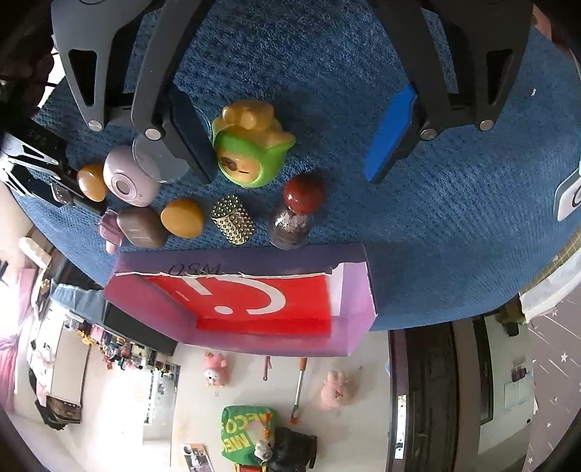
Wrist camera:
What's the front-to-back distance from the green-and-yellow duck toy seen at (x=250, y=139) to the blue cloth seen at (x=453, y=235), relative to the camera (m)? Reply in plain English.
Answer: I'd say 0.086 m.
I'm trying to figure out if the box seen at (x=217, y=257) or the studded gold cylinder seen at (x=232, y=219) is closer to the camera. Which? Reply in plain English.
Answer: The studded gold cylinder, it seems.
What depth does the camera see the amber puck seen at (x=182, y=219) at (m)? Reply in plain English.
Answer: Maybe 0.160 m.
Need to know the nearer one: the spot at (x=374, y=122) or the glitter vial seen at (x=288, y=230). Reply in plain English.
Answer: Closer: the spot at (x=374, y=122)
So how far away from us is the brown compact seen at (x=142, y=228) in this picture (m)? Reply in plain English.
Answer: The brown compact seen at (x=142, y=228) sits about 0.170 m away.
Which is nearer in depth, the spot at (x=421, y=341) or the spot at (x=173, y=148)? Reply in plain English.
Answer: It's the spot at (x=173, y=148).
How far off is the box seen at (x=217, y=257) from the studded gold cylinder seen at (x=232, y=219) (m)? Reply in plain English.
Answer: Estimated: 0.064 m.
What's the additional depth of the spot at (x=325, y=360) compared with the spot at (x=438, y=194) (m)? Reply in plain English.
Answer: It's 1.038 m deeper.
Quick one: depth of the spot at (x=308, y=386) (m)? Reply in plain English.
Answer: 1.099 m or so.
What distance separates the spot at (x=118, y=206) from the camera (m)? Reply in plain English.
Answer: The depth is 0.172 m.
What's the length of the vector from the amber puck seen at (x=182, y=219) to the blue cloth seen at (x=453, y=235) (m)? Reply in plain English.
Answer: ~0.243 m
